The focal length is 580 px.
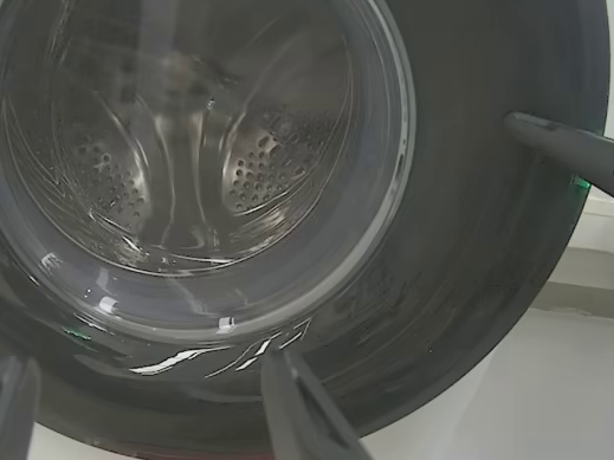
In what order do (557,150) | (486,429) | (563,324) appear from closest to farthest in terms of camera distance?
(557,150)
(486,429)
(563,324)

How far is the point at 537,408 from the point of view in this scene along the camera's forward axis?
1072 mm

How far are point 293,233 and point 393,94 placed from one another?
0.410ft

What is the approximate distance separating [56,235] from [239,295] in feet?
0.513

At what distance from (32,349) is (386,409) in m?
0.274

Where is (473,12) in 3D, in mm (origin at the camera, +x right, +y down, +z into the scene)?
(90, -122, 369)

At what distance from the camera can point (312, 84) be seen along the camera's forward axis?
1.375ft

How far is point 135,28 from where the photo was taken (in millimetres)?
386

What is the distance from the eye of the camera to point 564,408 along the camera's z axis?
3.587ft

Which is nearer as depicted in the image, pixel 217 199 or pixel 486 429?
pixel 217 199

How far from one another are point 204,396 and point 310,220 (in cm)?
16.2

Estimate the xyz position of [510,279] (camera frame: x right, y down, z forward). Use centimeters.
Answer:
(12.9, 3.4, 42.2)

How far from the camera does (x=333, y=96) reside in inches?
16.61

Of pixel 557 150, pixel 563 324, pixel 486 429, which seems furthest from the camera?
pixel 563 324

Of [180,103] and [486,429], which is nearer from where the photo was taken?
[180,103]

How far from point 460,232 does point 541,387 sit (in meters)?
0.836

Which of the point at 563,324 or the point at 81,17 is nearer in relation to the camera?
the point at 81,17

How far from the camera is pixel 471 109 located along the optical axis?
15.46 inches

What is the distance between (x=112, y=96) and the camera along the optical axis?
40.9 cm

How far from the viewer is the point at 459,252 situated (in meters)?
0.426

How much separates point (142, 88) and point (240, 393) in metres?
0.247

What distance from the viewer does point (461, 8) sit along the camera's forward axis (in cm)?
36.9

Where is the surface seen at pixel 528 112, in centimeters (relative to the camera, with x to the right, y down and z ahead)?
(12.4, -6.7, 38.3)
